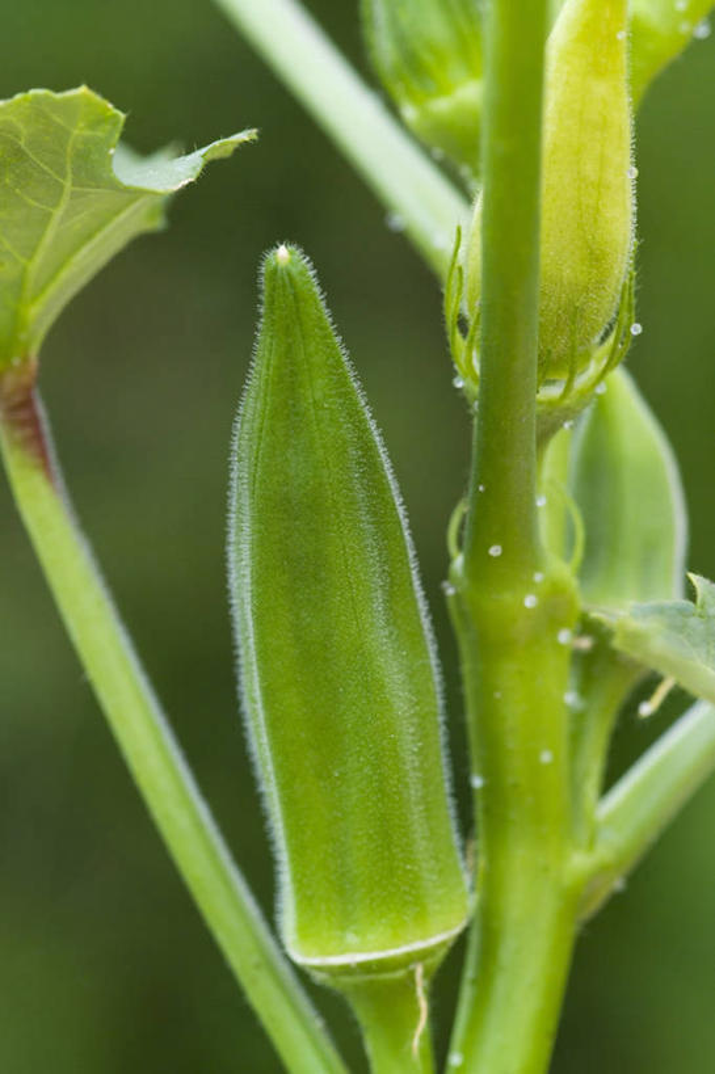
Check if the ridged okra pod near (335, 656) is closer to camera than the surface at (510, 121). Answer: no
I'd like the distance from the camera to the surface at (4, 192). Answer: Looks like 313mm.
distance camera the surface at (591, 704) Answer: Around 338mm.
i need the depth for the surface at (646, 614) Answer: 302mm, roughly.
